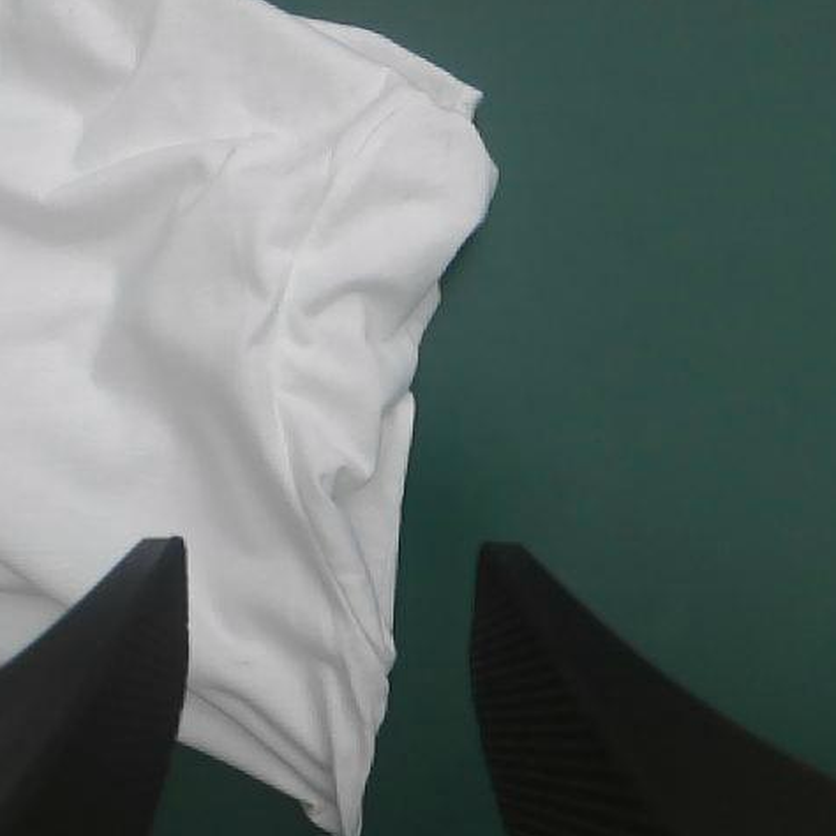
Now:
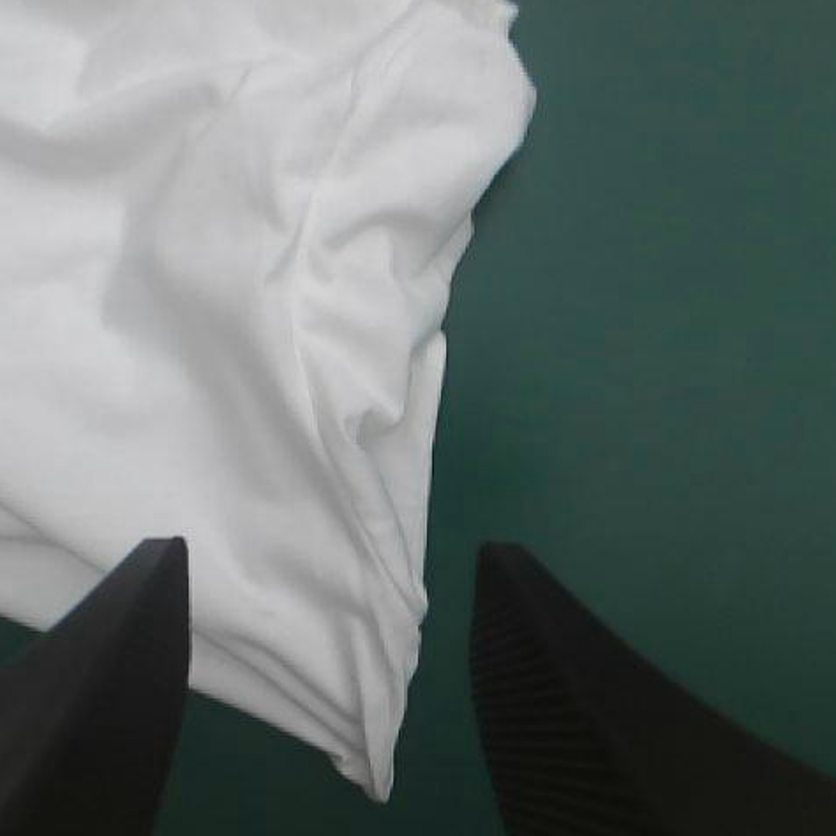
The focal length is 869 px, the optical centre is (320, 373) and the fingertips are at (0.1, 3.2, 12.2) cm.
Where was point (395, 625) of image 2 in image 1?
[365, 673]
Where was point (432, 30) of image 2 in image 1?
[403, 113]
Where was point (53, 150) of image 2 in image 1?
[50, 218]
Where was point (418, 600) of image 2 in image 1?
[387, 649]
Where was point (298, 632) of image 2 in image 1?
[273, 680]
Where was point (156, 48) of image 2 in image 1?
[148, 123]
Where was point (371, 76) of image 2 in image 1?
[347, 156]
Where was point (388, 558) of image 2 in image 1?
[359, 608]
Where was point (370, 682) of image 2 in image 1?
[340, 729]
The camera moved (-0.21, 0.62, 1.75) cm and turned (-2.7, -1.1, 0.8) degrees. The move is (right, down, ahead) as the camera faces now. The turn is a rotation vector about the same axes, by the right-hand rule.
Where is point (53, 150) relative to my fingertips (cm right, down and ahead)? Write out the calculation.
In image 1: (50, 218)
Lens distortion: small
Corrected for the turn = (50, 218) rotated by (2.7, 1.1, -0.8) degrees = (63, 180)
Disparity in y = 180 - 150 = 30 px
Pixels from centre = 180 - 373 = -193 px
Depth = (focal length * move down - pixels from centre * move ahead) / disparity = (869 * 0.62 - (-193) * 1.75) / 30 = (538.78 - (-337.75)) / 30 = 876.53 / 30 = 29.2 cm
Right of the camera = (x - centre x) * depth / focal length = (53 - 320) * 29.2 / 869 = -9.0 cm
Down from the camera = (y - centre y) * depth / focal length = (150 - 373) * 29.2 / 869 = -7.5 cm
Offset = (right, down, depth) - fingertips = (-9.0, -7.5, 29.2) - (0.1, 3.2, 12.2) = (-9.1, -10.7, 17.0) cm
Between the fingers? no
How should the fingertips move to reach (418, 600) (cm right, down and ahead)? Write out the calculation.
In image 1: (387, 649)
Lens distortion: small
Corrected for the turn = (387, 649) rotated by (2.7, 1.1, -0.8) degrees = (406, 604)
Disparity in x = 406 - 418 = -12 px
Pixels from centre = 406 - 320 = 86 px
Depth = (focal length * move right - pixels from centre * move ahead) / disparity = (869 * (-0.21) - 86 * 1.75) / (-12) = (-182.49 - 150.5) / (-12) = -332.99 / (-12) = 27.7 cm
Right of the camera = (x - centre x) * depth / focal length = (418 - 320) * 27.7 / 869 = 3.1 cm
Down from the camera = (y - centre y) * depth / focal length = (600 - 373) * 27.7 / 869 = 7.2 cm
Offset = (right, down, depth) - fingertips = (3.1, 7.2, 27.7) - (0.1, 3.2, 12.2) = (3.0, 4.0, 15.5) cm
Between the fingers? no
